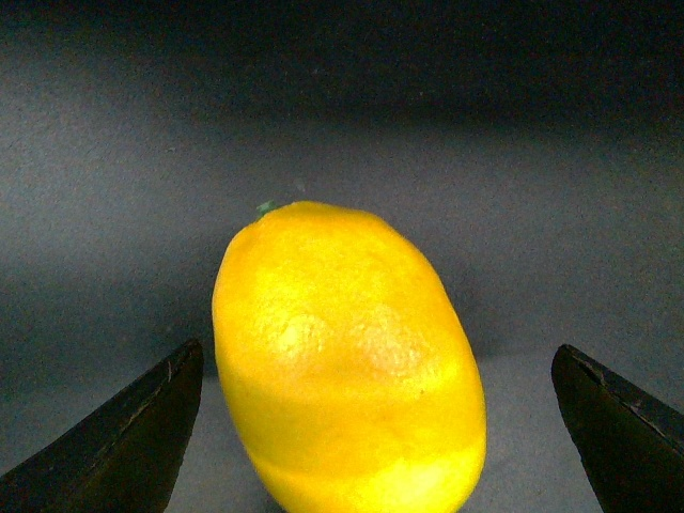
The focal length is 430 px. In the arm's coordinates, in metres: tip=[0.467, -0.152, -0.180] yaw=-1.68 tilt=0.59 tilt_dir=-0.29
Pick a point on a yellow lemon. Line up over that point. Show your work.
Yellow lemon: pixel (350, 376)
Spot straight below the gripper: (375, 357)
Gap right in the image ~ -0.009 m
Gap up in the image ~ 0.001 m
Image right, in the arm's axes = (cos(yaw), sin(yaw)) = (cos(-1.68), sin(-1.68)) = (-0.109, -0.994)
Image up, in the arm's axes = (-sin(yaw), cos(yaw)) = (0.994, -0.109)
Move = gap right * image right + gap up * image up = -0.009 * (-0.109, -0.994) + 0.001 * (0.994, -0.109) = (0.002, 0.009) m
Goal = tip + move = (0.467, -0.152) + (0.002, 0.009) = (0.469, -0.143) m
Length of the move = sqrt(0.002**2 + 0.009**2) = 0.009 m
Lined up before the move (within 0.02 m)? 0.009 < 0.02, so yes
